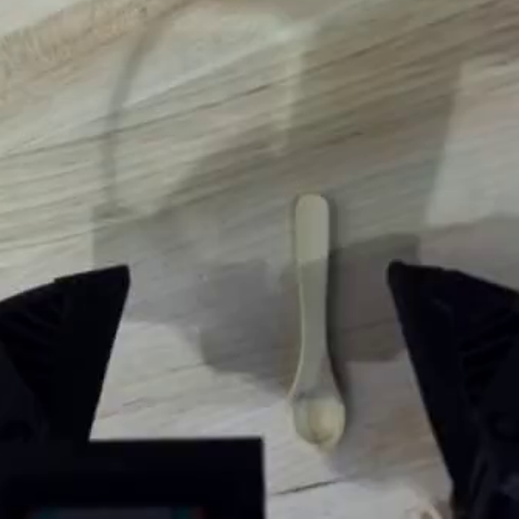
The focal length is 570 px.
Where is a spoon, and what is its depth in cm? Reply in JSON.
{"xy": [312, 318], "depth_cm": 23.4}
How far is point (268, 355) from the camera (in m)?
0.244
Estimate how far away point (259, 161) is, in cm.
22.9
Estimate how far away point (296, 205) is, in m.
0.229
